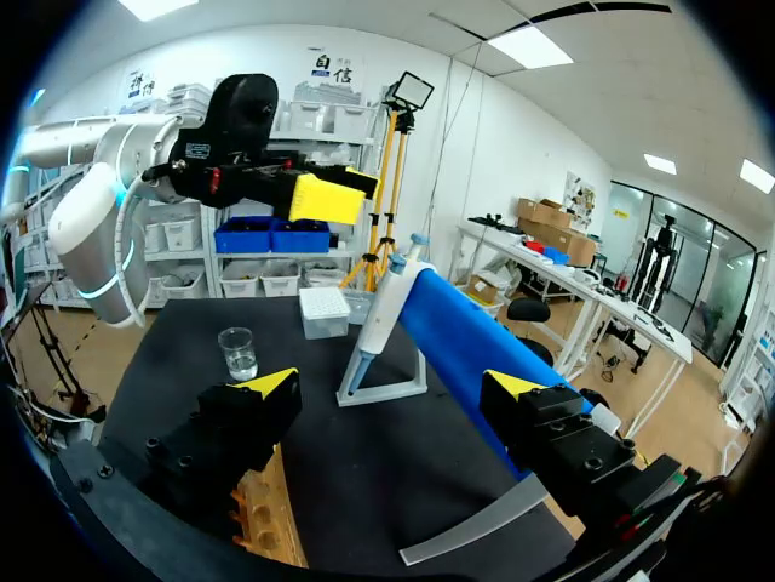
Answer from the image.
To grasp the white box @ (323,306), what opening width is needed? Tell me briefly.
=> The physical width of the white box @ (323,306) comes out to 10.6 cm.
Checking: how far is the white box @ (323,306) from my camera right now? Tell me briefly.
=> Relative to the camera, the white box @ (323,306) sits at a depth of 56.6 cm.
